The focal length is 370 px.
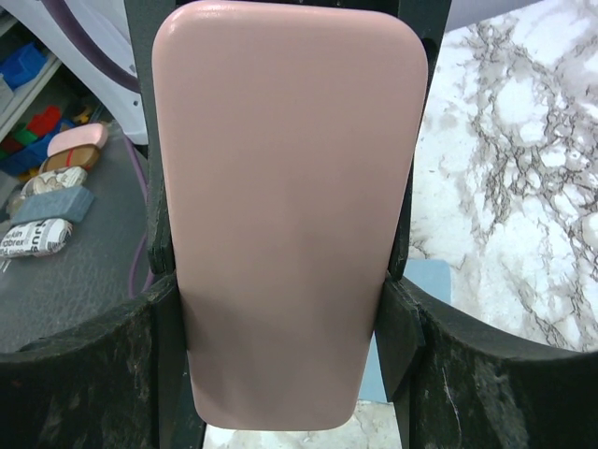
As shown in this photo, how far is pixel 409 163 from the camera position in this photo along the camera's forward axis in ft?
0.320

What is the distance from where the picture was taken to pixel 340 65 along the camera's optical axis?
8.2 centimetres

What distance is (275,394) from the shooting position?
0.137 metres

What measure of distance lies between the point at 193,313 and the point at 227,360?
0.075 ft

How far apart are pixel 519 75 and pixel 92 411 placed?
0.537 metres

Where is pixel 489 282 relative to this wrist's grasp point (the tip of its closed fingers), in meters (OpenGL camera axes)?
(0.174, -0.032, -0.174)

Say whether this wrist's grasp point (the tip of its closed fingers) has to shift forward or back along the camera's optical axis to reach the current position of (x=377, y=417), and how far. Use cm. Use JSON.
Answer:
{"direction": "forward", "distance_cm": 14.9}

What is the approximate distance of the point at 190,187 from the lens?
95 mm

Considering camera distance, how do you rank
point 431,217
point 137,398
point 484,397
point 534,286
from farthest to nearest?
1. point 431,217
2. point 534,286
3. point 137,398
4. point 484,397

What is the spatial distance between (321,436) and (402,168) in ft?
0.930

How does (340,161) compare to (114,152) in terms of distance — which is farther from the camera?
(114,152)

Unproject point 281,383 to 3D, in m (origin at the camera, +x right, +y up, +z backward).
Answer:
(-0.007, -0.058, -0.134)

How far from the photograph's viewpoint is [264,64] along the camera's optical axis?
3.18 inches

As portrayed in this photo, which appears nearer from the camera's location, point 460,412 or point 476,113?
point 460,412

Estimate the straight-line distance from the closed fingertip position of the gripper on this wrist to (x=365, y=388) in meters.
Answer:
0.213

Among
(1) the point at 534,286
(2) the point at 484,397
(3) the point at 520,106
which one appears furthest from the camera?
(3) the point at 520,106

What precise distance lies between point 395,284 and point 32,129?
247.2cm

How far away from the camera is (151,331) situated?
0.327 ft

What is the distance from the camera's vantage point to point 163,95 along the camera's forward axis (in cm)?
8.4

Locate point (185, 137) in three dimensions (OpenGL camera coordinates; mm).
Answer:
(-28, 21, -88)

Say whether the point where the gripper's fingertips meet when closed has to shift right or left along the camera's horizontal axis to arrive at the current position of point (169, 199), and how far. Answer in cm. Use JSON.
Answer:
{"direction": "left", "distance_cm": 2.8}

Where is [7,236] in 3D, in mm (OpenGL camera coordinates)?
(-527, -18, -654)

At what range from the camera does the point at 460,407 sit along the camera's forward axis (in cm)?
7.1

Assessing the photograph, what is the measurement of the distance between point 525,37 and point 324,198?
1.773 ft

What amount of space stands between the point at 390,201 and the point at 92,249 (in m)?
0.612

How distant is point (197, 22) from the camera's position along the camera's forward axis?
0.077m

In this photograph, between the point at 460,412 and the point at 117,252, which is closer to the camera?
the point at 460,412
